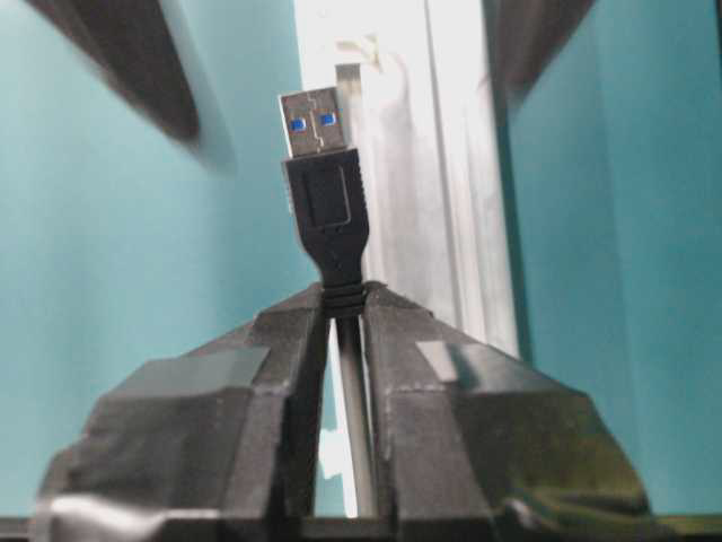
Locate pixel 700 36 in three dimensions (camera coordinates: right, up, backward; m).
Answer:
(0.121, 0.087, -0.258)

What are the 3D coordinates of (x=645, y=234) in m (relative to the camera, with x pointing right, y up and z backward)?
(0.102, 0.017, -0.258)

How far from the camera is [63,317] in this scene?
0.865 ft

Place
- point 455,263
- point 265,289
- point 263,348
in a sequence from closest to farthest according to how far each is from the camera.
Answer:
1. point 263,348
2. point 455,263
3. point 265,289

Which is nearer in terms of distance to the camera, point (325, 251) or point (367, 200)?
point (325, 251)

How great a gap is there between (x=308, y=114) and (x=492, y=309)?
0.11 metres

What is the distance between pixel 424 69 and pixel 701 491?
17.5cm

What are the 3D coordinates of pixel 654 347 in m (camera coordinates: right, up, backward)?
(0.105, -0.023, -0.257)

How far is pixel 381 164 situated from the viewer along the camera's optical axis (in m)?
0.24

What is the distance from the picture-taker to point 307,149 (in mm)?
154

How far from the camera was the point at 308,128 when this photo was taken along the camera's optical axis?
15.3 centimetres

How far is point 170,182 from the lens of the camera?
26.3 centimetres

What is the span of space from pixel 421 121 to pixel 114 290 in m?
0.12

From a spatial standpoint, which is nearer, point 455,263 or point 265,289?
point 455,263

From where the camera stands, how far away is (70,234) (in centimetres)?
26.3

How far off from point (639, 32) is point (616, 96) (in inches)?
0.96

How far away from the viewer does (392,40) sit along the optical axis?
0.24 metres

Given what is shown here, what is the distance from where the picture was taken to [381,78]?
0.24m

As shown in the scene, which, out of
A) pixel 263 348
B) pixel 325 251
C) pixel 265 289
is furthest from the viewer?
pixel 265 289

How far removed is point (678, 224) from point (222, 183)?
16.2cm

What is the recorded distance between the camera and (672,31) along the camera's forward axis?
0.26m

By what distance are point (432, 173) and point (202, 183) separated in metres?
0.08

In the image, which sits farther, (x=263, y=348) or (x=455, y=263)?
(x=455, y=263)
